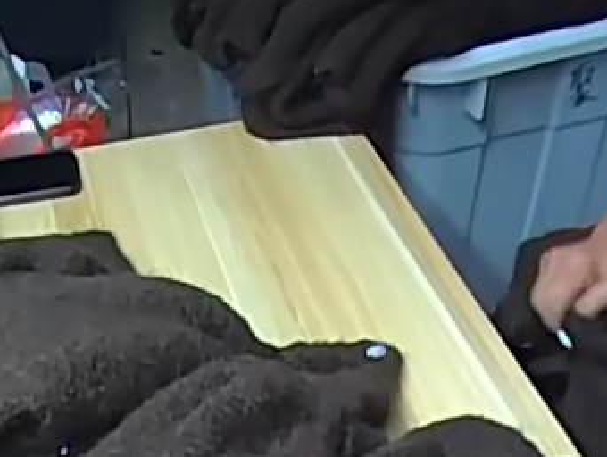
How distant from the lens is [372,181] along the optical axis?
1.04 meters

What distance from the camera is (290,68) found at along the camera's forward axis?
1078mm

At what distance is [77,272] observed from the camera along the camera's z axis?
0.71 meters

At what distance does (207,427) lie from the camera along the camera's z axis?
52.7 cm

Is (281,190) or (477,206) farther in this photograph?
(477,206)

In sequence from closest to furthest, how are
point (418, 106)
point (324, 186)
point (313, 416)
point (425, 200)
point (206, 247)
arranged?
1. point (313, 416)
2. point (206, 247)
3. point (324, 186)
4. point (418, 106)
5. point (425, 200)

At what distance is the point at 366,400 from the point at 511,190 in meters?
0.72

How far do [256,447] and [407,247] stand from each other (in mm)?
438

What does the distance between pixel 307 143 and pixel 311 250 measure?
18.3 cm

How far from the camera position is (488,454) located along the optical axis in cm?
68.7

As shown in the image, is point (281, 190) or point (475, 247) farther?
point (475, 247)

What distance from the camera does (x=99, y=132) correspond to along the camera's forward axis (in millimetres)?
1157

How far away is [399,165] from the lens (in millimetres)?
1191

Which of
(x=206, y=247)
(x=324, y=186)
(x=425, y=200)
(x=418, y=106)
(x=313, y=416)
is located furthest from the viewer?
(x=425, y=200)

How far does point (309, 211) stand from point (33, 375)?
457 mm

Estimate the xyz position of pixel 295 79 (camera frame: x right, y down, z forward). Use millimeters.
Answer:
(-9, -160, 1082)

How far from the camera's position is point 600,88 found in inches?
49.92

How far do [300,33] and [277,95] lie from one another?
7.3 cm

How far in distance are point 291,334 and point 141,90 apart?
521mm

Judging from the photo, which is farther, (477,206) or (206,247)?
(477,206)

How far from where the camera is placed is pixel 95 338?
1.898ft

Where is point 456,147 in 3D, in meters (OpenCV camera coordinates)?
(0.181, -0.096, 1.204)

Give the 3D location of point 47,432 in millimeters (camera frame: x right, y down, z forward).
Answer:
(-142, 113, 540)
